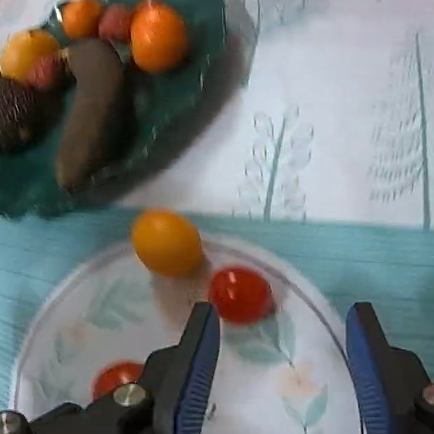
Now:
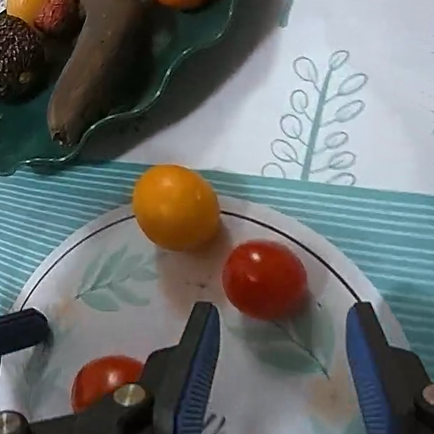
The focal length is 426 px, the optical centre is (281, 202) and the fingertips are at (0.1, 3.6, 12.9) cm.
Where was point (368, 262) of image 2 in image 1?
[319, 278]
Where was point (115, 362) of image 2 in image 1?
[121, 369]
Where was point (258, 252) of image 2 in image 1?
[234, 274]
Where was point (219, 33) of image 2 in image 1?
[194, 99]
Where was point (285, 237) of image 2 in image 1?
[254, 262]
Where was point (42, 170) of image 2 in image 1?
[46, 215]
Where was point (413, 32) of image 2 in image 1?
[353, 87]
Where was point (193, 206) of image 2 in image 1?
[181, 238]
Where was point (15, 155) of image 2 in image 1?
[20, 202]
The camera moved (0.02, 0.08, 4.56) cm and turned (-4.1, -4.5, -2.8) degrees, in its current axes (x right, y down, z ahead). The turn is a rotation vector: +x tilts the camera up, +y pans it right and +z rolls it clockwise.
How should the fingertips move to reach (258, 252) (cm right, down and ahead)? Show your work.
Match in image 1: (234, 274)
Lens distortion: small
Corrected for the turn = (234, 274) rotated by (4.1, 4.5, 2.8) degrees = (265, 241)
Disparity in y = 241 - 252 = -11 px
Pixels from centre = 241 - 202 = 39 px
Depth = (focal length × move down - pixels from centre × move ahead) / disparity = (426 × 0.08 - 39 × 4.56) / (-11) = (34.08 - 177.84) / (-11) = -143.76 / (-11) = 13.1 cm
Right of the camera = (x - centre x) × depth / focal length = (258 - 281) × 13.1 / 426 = -0.7 cm
Down from the camera = (y - centre y) × depth / focal length = (252 - 202) × 13.1 / 426 = 1.5 cm
From the fingertips = (right, down, depth) - fingertips = (-0.7, 1.5, 13.1) - (0.1, 3.6, 12.9) = (-0.8, -2.1, 0.2) cm
Would closing now pinch that exact spot? no
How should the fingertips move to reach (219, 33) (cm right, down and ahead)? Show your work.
Match in image 1: (194, 99)
Lens distortion: too large to triangulate
Depth by eye ≈ 18.2 cm
Right of the camera ≈ -2.9 cm
Down from the camera ≈ -7.7 cm
From the fingertips = (right, down, depth) - fingertips = (-2.9, -7.7, 18.2) - (0.1, 3.6, 12.9) = (-3.0, -11.3, 5.3) cm
Would closing now pinch that exact spot? no
